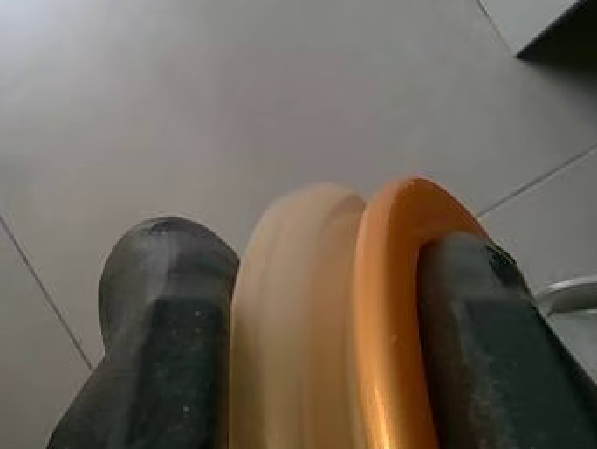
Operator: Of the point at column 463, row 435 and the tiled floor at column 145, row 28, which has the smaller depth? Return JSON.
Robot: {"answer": "point at column 463, row 435"}
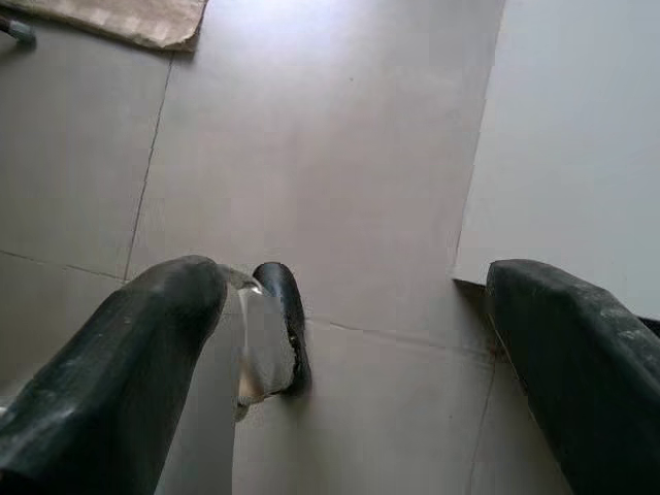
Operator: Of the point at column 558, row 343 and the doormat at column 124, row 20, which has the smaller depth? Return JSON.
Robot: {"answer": "point at column 558, row 343"}
